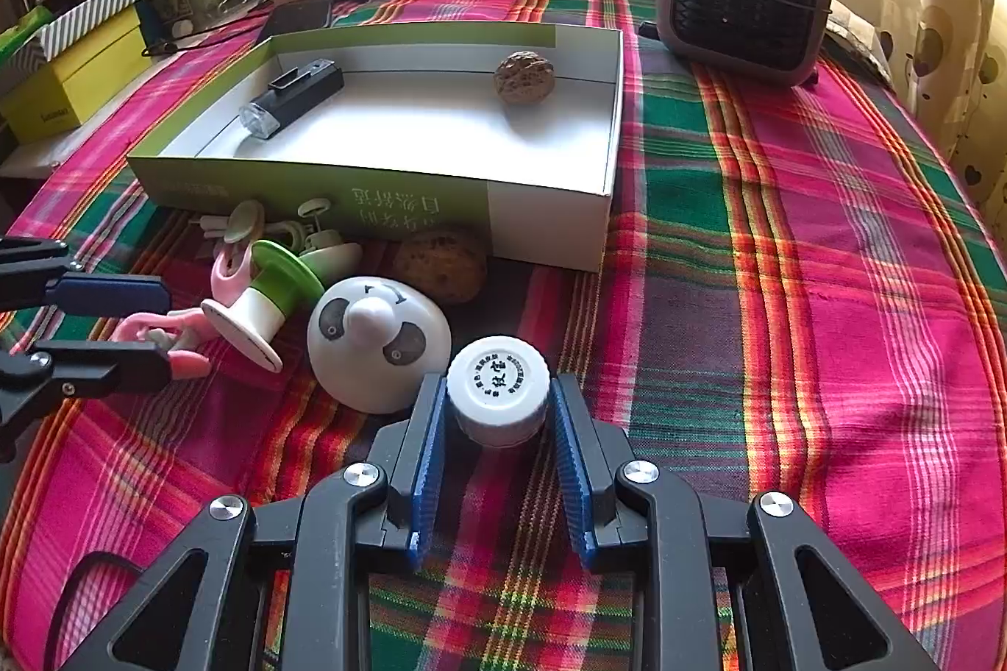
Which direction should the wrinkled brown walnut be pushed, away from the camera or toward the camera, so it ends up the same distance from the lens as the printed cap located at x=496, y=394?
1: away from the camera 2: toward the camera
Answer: 2: toward the camera
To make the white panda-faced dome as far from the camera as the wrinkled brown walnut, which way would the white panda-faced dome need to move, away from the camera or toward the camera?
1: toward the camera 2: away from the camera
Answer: 2: away from the camera
